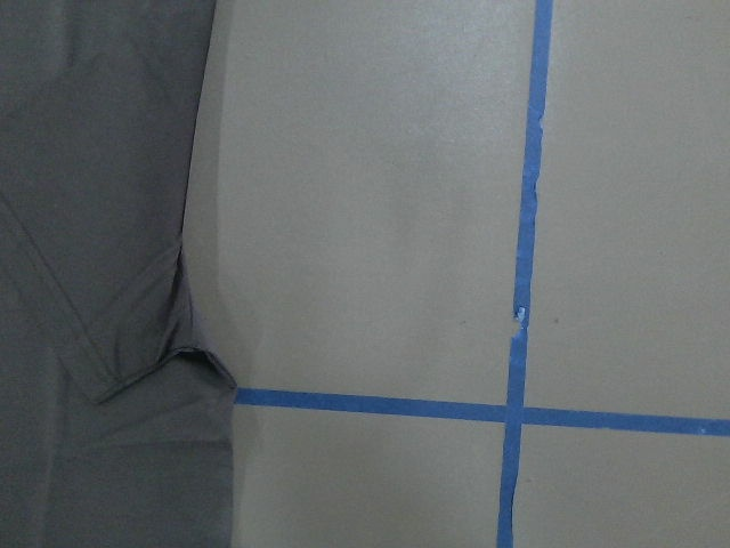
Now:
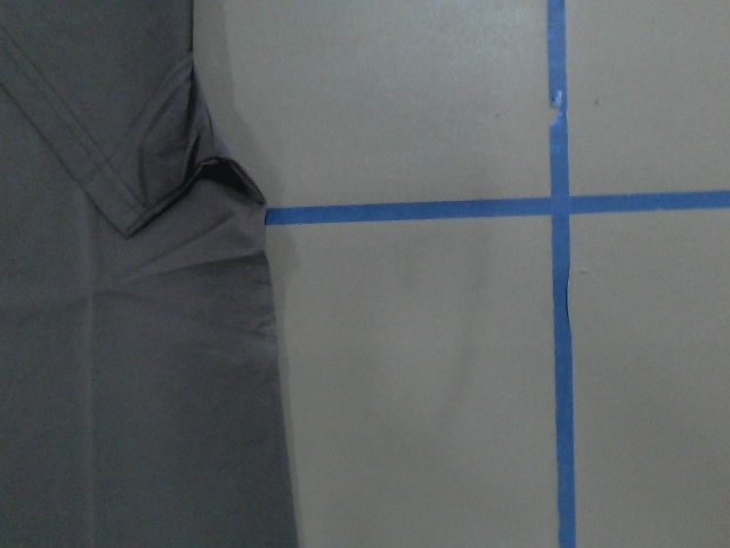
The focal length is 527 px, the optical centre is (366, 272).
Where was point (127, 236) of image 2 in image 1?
[94, 404]
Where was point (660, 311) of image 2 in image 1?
[600, 524]
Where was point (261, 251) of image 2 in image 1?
[226, 437]
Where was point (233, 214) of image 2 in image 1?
[202, 396]
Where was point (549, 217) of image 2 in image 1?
[502, 424]
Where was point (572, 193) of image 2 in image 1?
[525, 404]
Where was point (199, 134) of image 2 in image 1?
[178, 321]
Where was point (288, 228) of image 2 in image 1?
[254, 409]
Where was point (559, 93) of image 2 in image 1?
[522, 308]
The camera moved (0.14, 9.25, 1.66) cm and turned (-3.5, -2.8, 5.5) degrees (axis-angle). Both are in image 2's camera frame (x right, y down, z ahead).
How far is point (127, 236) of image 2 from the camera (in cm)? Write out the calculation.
Same point in image 1: (94, 404)
Lens distortion: small
Without the rotation = (94, 404) rotated by (3.5, 2.8, -5.5) degrees = (141, 391)
Shift in y = 391 - 236 = 155 px
Pixels from centre = 391 - 272 = 119 px
Depth = (focal length * move down - pixels from centre * move ahead) / shift = (527 * 9.25 - 119 * 1.66) / 155 = (4874.75 - 197.54) / 155 = 4677.21 / 155 = 30.2 cm
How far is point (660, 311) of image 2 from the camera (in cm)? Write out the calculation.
Same point in image 1: (600, 524)
Lens distortion: small
Without the rotation = (600, 524) rotated by (3.5, 2.8, -5.5) degrees = (647, 467)
Shift in y = 467 - 311 = 156 px
Pixels from centre = 467 - 272 = 195 px
Depth = (focal length * move down - pixels from centre * move ahead) / shift = (527 * 9.25 - 195 * 1.66) / 156 = (4874.75 - 323.7) / 156 = 4551.05 / 156 = 29.2 cm
